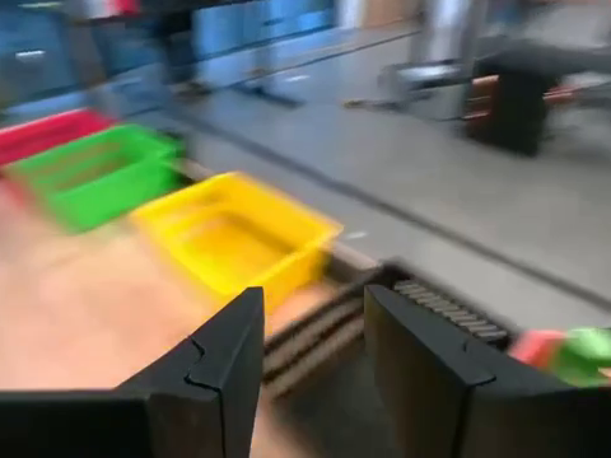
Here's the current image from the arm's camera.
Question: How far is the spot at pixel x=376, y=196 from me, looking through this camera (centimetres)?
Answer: 211.4 cm from the camera.

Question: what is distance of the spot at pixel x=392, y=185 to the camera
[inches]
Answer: It's 86.6 in away.

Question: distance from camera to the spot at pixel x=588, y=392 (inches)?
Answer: About 1.6 in from the camera.

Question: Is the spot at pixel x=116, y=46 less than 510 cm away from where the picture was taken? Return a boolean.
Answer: True

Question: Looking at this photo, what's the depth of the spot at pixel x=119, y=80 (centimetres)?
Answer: It's about 321.0 cm away.

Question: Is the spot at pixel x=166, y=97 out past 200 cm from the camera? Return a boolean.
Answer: True

